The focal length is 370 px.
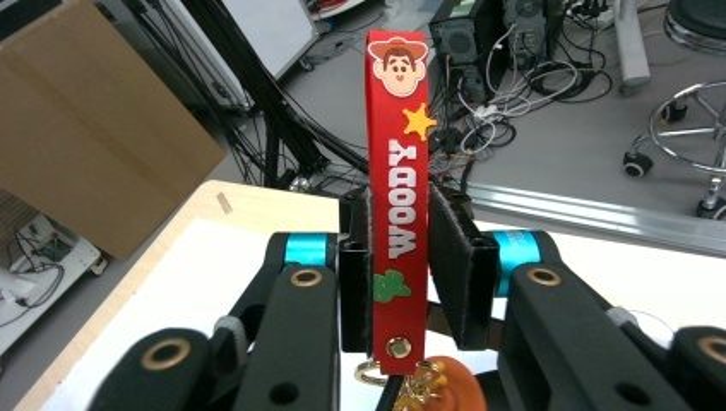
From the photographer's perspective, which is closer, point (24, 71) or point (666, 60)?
point (666, 60)

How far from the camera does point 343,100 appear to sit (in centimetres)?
191.6

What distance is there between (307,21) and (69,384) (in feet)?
7.509

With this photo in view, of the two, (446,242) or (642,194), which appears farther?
(642,194)

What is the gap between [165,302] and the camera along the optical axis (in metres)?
0.475

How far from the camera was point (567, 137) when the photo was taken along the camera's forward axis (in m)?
1.175

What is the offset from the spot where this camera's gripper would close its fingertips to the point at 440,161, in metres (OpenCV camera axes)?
(0.268, -0.159, 1.205)

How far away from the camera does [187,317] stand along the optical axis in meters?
0.442

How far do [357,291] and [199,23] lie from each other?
4.151 feet

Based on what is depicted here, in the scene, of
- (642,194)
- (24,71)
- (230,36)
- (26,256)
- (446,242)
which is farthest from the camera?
(26,256)

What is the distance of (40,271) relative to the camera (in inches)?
69.26

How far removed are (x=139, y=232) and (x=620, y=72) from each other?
204.4 cm

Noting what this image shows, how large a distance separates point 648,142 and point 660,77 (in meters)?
0.318

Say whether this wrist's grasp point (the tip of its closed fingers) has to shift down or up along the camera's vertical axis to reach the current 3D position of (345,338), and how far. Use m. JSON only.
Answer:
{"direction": "down", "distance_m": 0.023}

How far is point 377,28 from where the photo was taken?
7.472 feet

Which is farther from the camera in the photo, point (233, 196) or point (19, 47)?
point (19, 47)

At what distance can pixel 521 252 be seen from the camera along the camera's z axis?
0.078 m

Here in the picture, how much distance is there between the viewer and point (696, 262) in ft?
0.937

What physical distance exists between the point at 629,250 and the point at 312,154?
1.260 meters

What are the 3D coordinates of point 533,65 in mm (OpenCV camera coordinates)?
(646, -526, 1400)

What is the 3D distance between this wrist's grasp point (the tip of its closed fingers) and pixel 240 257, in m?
0.397

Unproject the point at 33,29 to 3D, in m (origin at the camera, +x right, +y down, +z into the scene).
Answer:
(-1.150, -0.612, 1.296)

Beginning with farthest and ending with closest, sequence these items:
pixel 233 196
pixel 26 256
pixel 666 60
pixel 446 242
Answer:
pixel 26 256 → pixel 666 60 → pixel 233 196 → pixel 446 242

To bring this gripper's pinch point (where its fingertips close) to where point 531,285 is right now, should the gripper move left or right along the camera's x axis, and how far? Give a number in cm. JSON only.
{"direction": "right", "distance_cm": 2.1}

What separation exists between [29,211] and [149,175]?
0.710 metres

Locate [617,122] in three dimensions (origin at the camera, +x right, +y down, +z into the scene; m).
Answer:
(0.785, -0.254, 1.138)

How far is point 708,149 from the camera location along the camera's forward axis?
944 mm
